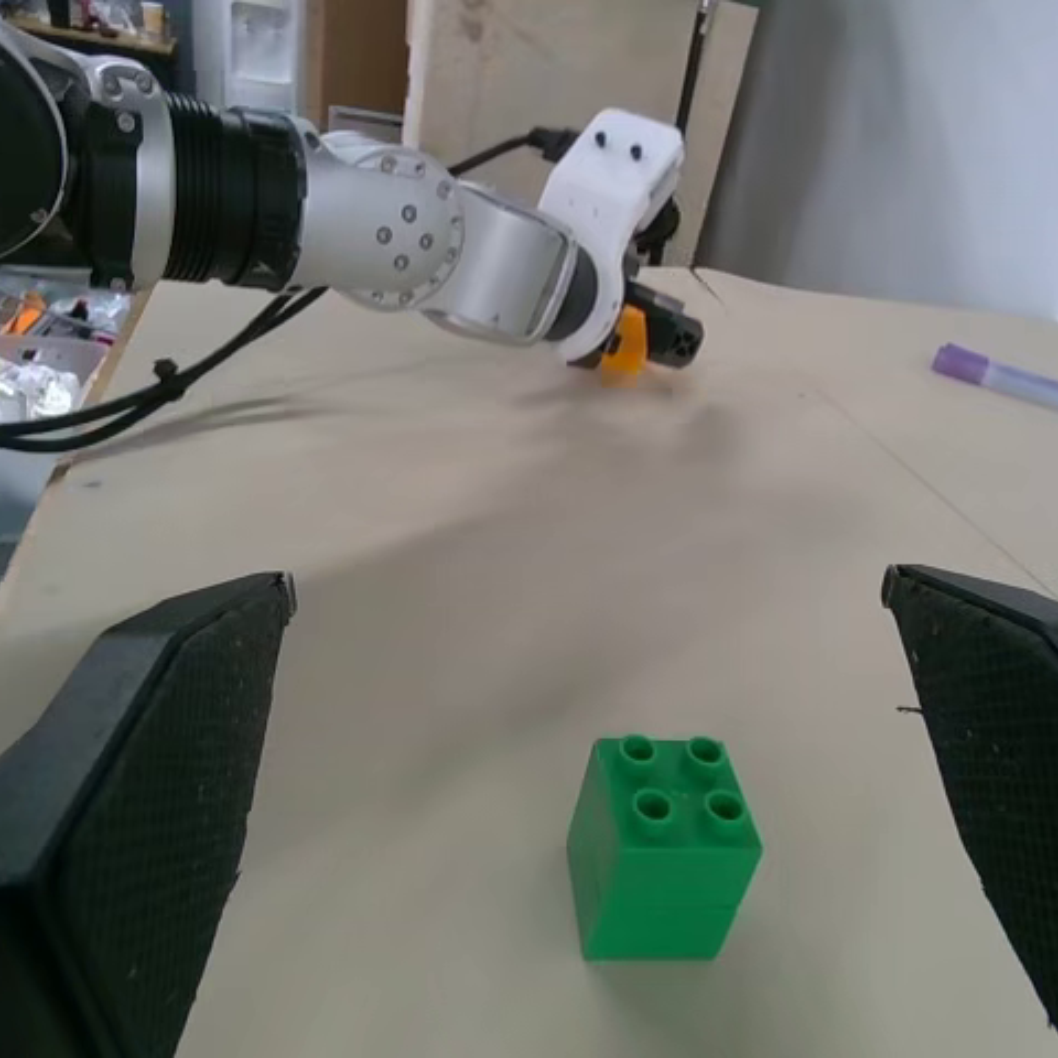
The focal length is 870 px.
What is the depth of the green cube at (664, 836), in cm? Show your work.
Physical span ~ 4.8 cm
Edge pixels: (664, 739), (664, 959)
Span in the image = 959 - 739 = 220 px
Depth = focal length * physical span / span in the image = 870 * 4.8 / 220 = 19.0 cm
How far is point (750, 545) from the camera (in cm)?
35.8
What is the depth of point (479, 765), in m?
0.23
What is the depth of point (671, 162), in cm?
39.8
